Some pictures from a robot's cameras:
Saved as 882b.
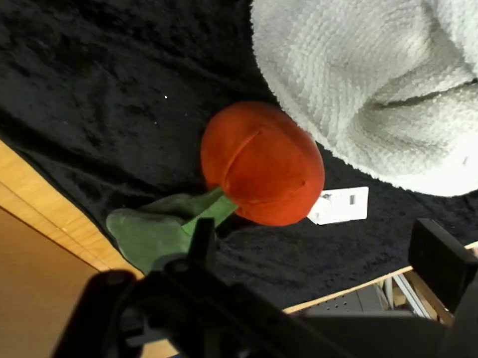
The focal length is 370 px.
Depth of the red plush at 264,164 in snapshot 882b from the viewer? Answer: 20.6 cm
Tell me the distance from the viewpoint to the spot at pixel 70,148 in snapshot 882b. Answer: 26.9 cm
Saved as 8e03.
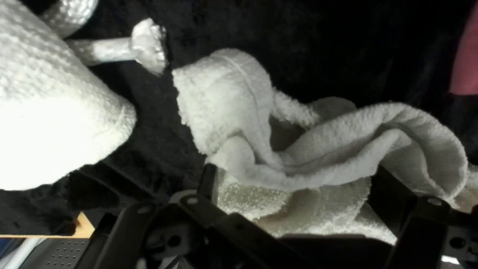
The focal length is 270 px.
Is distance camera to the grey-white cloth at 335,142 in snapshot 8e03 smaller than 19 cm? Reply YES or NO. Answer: YES
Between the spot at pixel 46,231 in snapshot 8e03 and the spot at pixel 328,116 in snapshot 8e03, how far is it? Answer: 25.4 cm
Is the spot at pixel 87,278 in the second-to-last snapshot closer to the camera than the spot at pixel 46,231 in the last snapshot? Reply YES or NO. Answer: NO
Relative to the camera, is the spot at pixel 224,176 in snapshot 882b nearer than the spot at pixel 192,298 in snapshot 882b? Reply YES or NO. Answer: NO
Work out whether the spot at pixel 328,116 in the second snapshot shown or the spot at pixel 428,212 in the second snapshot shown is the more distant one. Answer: The spot at pixel 328,116 in the second snapshot shown
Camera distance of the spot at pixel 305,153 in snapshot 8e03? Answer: 12.8 cm
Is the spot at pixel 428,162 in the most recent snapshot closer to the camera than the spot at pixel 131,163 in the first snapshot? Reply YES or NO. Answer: YES
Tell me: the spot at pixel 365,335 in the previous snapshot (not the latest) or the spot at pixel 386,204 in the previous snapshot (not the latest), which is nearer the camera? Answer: The spot at pixel 365,335 in the previous snapshot (not the latest)
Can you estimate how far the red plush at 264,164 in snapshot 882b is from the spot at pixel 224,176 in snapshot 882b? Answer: 2.6 cm
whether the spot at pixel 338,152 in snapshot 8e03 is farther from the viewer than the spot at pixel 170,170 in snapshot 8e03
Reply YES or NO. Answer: NO
